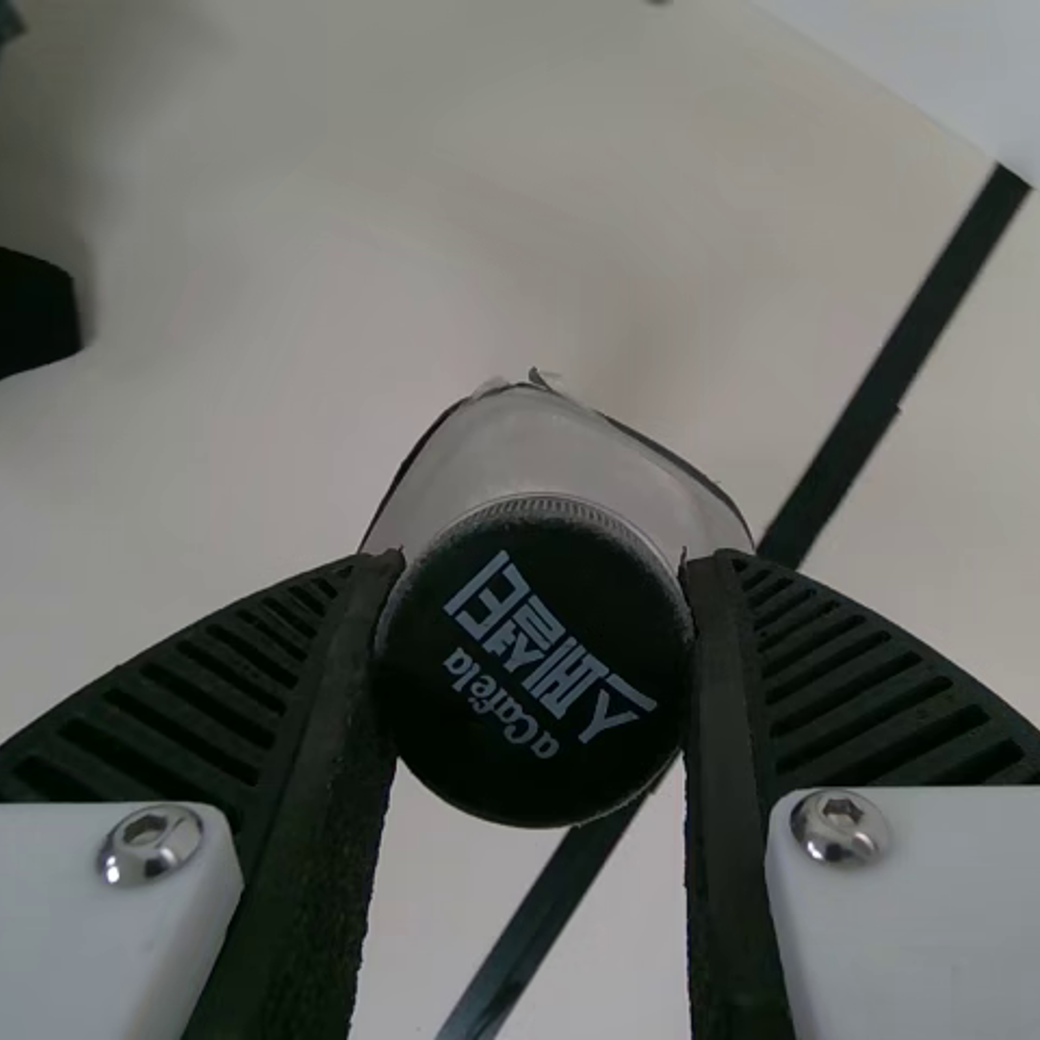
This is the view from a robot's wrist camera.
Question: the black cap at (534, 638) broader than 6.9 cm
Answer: no

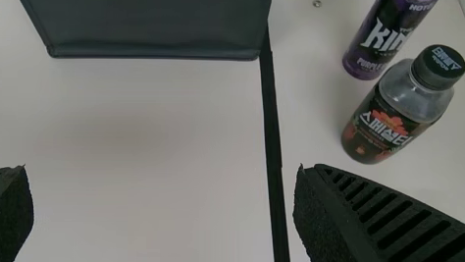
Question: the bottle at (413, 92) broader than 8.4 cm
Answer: no

